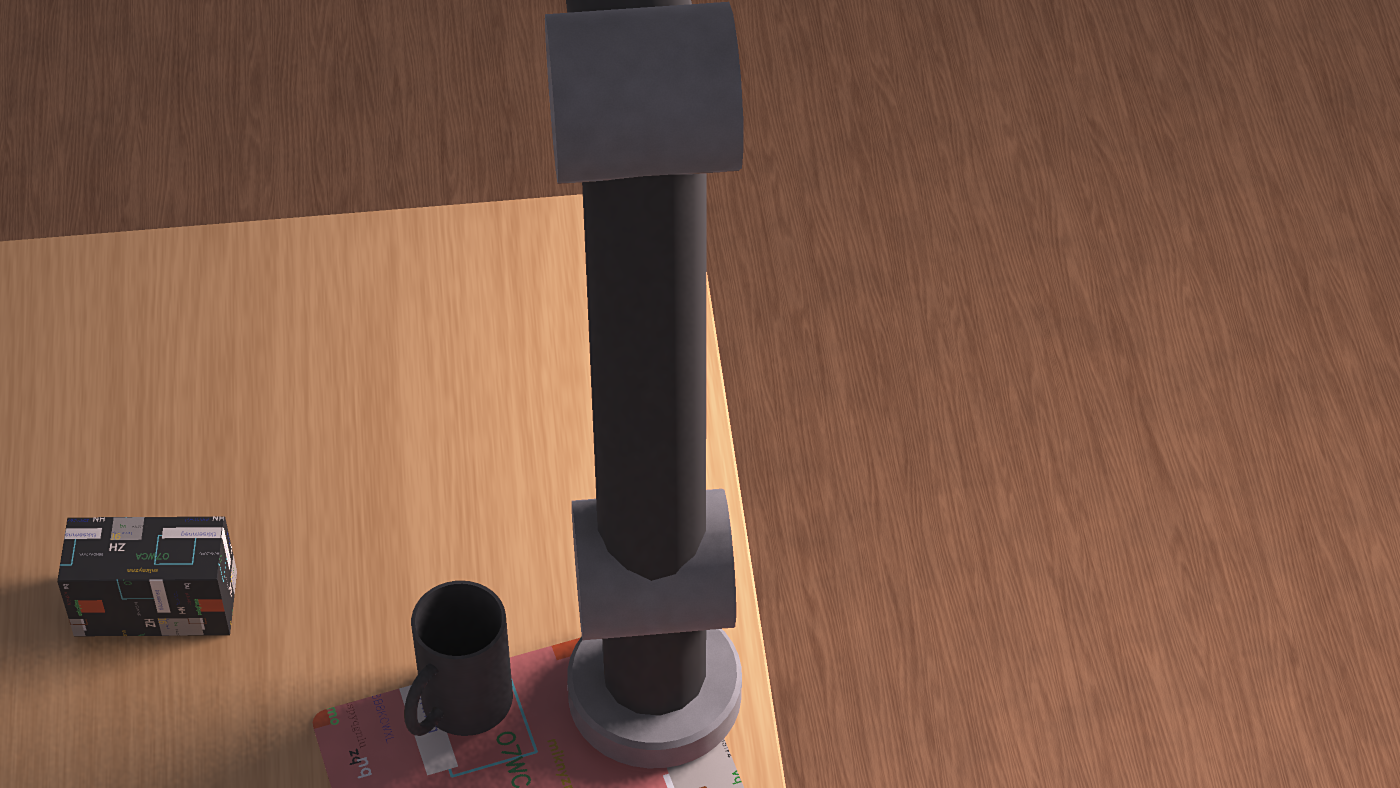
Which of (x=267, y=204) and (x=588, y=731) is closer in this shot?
(x=588, y=731)

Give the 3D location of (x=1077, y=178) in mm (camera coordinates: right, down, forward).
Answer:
(489, -279, 3648)

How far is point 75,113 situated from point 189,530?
162.2 centimetres

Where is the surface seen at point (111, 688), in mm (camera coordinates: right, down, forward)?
(-464, 232, 2222)

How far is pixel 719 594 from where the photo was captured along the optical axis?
2.033 meters

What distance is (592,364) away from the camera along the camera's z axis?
1893mm

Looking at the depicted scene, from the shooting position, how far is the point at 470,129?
3.698 m

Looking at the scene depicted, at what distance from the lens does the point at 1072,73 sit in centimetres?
376.8

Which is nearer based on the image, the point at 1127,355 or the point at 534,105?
the point at 1127,355

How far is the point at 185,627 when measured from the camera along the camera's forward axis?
224.3cm

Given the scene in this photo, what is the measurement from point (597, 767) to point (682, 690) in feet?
0.311

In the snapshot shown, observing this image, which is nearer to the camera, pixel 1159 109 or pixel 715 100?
pixel 715 100

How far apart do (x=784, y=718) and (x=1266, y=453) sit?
2.271ft

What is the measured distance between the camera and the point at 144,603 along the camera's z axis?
2.216 m

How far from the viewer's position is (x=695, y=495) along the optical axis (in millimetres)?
1978

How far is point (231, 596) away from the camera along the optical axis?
89.02 inches

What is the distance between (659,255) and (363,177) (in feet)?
6.302

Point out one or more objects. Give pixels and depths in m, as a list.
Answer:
- mug (464, 680): 2.132 m
